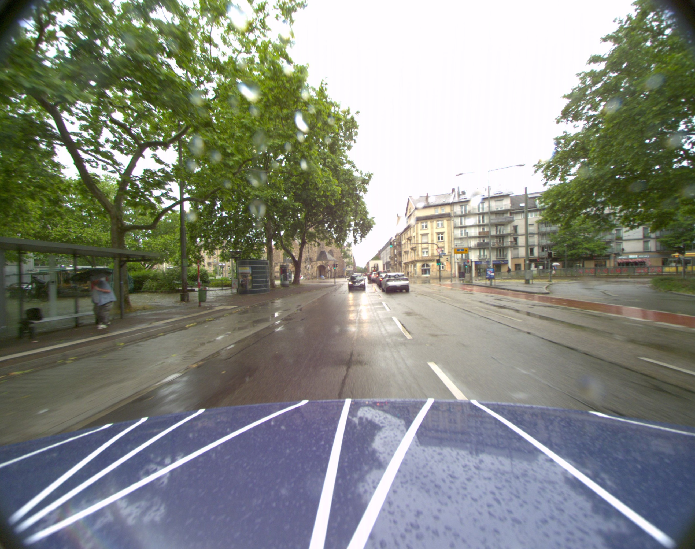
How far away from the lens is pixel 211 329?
8638 mm

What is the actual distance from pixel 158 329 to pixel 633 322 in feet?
48.6

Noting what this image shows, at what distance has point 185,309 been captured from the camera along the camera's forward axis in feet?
41.5

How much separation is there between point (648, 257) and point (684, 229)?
319 inches

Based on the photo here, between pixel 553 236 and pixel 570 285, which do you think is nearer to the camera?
pixel 570 285

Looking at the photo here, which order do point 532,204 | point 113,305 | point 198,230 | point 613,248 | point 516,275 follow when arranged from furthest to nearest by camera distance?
point 532,204 > point 613,248 > point 516,275 > point 198,230 > point 113,305

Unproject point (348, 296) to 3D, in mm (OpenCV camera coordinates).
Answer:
(-60, 1450, 18110)

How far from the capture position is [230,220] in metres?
28.0

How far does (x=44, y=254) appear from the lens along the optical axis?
676 centimetres

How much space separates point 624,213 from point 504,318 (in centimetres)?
2433

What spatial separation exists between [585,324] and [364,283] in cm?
1880

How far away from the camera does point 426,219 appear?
63.9 m

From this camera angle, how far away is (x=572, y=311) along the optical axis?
926 cm

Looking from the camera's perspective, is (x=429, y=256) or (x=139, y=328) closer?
(x=139, y=328)

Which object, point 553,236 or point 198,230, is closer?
point 198,230

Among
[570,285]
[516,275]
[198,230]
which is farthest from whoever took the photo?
[516,275]

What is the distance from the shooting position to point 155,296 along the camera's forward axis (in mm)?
19817

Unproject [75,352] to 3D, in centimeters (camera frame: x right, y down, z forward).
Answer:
(-633, 174, 564)

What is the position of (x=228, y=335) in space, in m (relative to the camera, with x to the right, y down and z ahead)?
(-3.79, 1.82, 7.69)

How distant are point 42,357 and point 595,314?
51.4 feet

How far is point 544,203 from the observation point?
749 inches

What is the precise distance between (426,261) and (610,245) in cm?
3686

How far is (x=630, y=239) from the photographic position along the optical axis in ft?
164
